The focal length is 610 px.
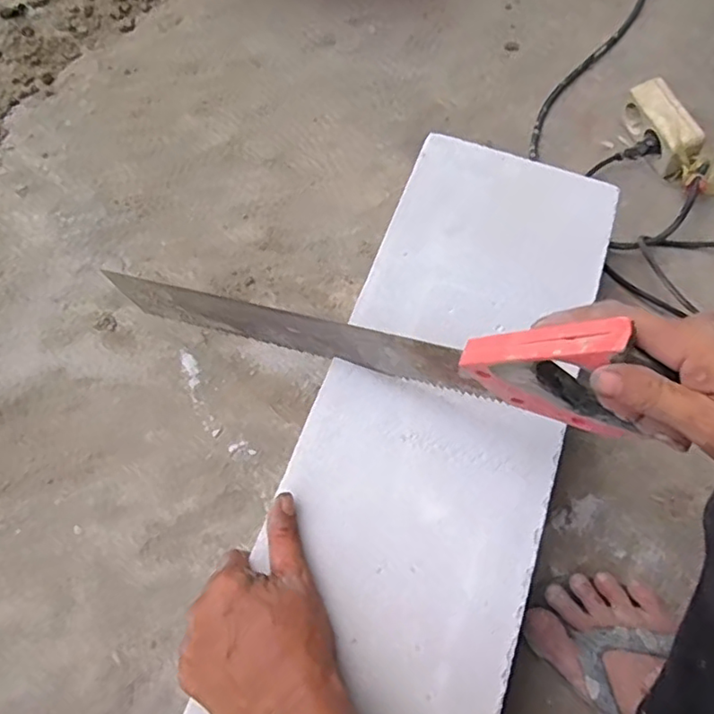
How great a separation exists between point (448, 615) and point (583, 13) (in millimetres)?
833

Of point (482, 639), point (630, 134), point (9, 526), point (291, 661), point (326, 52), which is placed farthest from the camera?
point (326, 52)

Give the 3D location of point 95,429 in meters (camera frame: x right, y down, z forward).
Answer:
(-0.251, 0.069, 0.586)

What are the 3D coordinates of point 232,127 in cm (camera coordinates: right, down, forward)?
(-15.3, -28.3, 75.4)

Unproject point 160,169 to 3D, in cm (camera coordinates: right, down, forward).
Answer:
(-23.4, -22.3, 72.5)

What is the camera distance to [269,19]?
2.728 ft

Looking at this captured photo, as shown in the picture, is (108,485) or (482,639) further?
(108,485)

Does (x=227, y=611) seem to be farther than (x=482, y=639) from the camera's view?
No

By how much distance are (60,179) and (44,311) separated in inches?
6.81

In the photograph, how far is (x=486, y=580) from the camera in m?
0.441

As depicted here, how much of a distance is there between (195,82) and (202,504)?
0.541m

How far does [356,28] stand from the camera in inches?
32.72

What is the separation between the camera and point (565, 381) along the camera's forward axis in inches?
15.22

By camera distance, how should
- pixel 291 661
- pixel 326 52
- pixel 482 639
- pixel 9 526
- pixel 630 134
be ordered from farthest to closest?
pixel 326 52 → pixel 630 134 → pixel 9 526 → pixel 482 639 → pixel 291 661

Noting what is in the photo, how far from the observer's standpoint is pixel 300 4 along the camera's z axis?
843 mm

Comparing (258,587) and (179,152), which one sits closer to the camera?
(258,587)

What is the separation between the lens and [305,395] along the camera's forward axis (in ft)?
2.015

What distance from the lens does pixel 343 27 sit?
2.729ft

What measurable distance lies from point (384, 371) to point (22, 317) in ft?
1.293

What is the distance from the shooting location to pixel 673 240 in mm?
678

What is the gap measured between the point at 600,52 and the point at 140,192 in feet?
2.038

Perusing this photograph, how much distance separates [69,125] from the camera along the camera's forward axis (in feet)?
2.416

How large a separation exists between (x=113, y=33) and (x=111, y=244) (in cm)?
35.0
